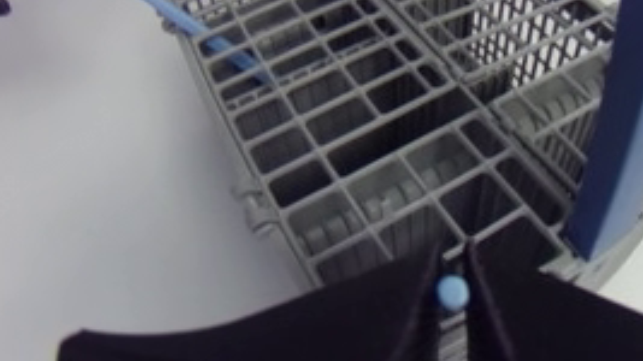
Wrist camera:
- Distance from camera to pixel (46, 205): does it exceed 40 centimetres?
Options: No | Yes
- No
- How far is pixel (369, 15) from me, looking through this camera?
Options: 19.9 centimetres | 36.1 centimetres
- 19.9 centimetres
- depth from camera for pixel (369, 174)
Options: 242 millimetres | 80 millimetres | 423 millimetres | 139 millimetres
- 139 millimetres
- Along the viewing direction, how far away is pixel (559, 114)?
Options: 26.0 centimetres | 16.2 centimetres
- 16.2 centimetres
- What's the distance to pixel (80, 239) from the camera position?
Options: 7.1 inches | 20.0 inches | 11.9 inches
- 11.9 inches
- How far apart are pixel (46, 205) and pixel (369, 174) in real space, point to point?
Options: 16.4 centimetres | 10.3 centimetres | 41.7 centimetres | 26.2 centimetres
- 26.2 centimetres
